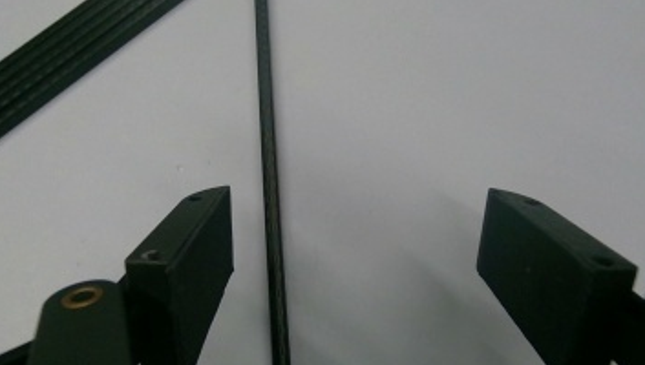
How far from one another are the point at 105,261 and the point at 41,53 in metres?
0.097

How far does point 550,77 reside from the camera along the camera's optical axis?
6.17 inches

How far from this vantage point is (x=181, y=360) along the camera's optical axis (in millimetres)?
65

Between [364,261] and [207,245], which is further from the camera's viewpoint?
[364,261]

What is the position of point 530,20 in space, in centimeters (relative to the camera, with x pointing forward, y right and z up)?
(17.2, 9.0, 7.0)

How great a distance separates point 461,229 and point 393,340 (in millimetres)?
41

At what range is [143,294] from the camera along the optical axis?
0.063 meters

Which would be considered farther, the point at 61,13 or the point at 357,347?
the point at 61,13

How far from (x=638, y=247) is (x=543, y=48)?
0.086 metres

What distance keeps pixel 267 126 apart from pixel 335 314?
7.0cm

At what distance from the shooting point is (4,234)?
12.6 centimetres

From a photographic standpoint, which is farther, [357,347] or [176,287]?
[357,347]

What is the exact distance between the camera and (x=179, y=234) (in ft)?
0.233

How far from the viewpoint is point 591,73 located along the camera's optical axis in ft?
0.517

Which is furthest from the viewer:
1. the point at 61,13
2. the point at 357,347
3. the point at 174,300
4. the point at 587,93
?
the point at 61,13

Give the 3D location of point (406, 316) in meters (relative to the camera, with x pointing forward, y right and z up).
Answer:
(0.115, 0.024, -0.039)

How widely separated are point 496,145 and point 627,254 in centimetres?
5.2

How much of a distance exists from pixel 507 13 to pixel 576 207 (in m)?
0.093

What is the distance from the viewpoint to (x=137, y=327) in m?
0.064

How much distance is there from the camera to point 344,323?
114mm

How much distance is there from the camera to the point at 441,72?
0.520ft

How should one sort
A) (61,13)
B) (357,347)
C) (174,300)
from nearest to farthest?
(174,300)
(357,347)
(61,13)

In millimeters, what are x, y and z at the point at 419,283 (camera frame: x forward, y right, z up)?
(120, 29, -30)
